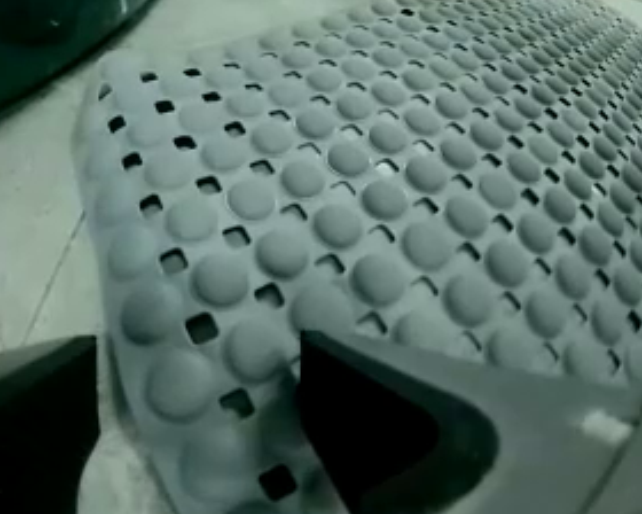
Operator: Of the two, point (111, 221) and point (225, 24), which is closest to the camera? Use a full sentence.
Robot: Comparing point (111, 221) and point (225, 24), the smaller distance from the camera belongs to point (111, 221).
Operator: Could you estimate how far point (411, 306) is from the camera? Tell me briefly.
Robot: The image puts point (411, 306) at a depth of 5.7 in.
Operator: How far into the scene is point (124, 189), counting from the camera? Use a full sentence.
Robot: From where the picture was taken, point (124, 189) is about 5.3 in away.
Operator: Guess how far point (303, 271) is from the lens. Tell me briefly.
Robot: Point (303, 271) has a depth from the camera of 5.5 in.
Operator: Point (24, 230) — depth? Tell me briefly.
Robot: The camera sees point (24, 230) at a depth of 4.7 in.
